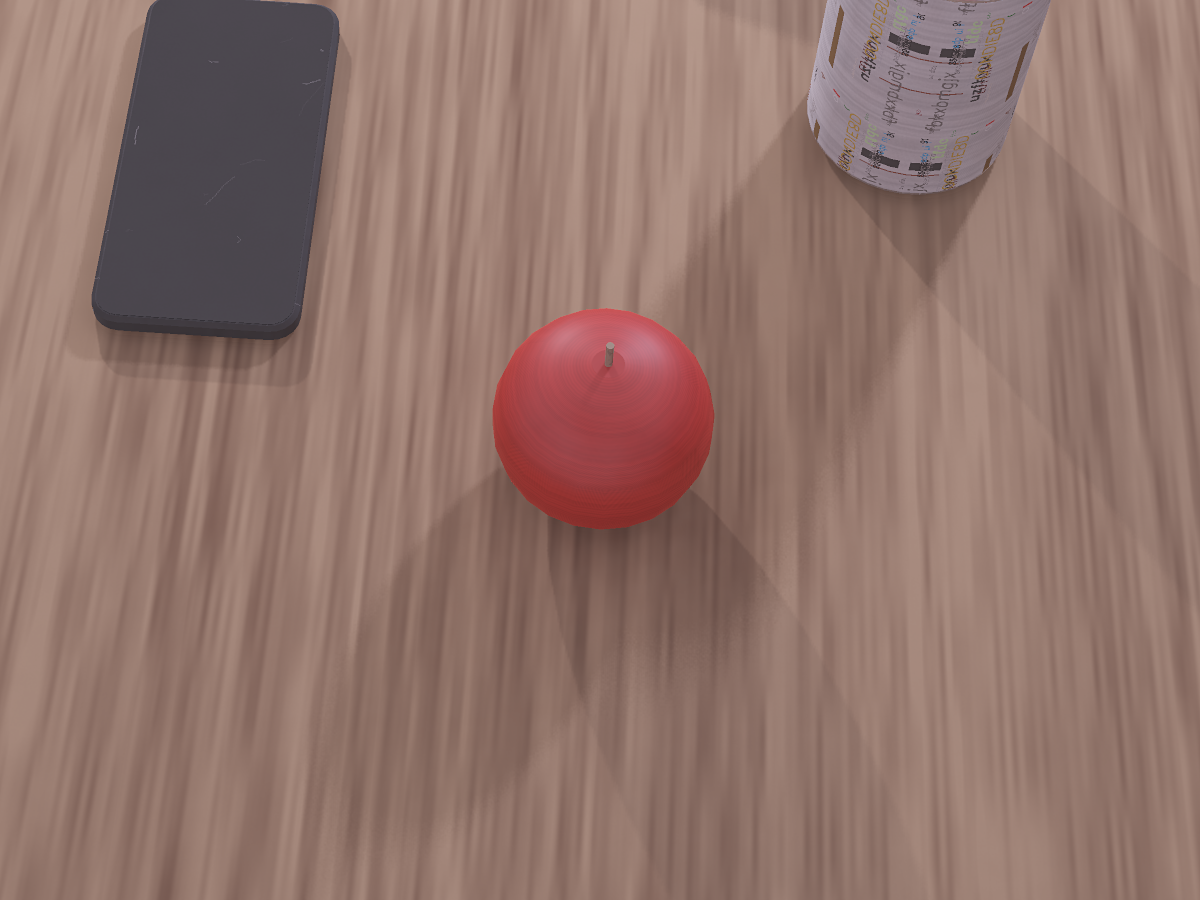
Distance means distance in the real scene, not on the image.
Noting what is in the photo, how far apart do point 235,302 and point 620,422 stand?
0.518 ft

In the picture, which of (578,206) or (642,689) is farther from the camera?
(578,206)

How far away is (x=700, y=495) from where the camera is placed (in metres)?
0.733

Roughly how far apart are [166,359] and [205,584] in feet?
0.287

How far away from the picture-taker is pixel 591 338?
2.251 feet

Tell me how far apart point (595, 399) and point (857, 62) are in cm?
16.7

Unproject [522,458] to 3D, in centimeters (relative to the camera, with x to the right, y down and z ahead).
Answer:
(-2.4, 0.3, 68.7)

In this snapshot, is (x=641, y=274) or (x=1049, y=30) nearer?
(x=641, y=274)

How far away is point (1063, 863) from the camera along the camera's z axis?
2.211 feet

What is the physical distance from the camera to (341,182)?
792 mm

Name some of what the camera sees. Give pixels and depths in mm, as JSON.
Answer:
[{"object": "phone", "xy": [219, 170], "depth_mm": 782}]

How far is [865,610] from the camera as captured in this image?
0.715 meters

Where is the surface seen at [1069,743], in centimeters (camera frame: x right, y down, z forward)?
(14.7, 9.2, 69.4)

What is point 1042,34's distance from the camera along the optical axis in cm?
84.4

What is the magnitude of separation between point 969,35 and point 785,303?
11.3 cm

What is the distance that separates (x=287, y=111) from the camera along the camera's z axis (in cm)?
79.6

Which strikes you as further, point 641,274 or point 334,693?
point 641,274

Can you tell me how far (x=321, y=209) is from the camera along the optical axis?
0.785 meters
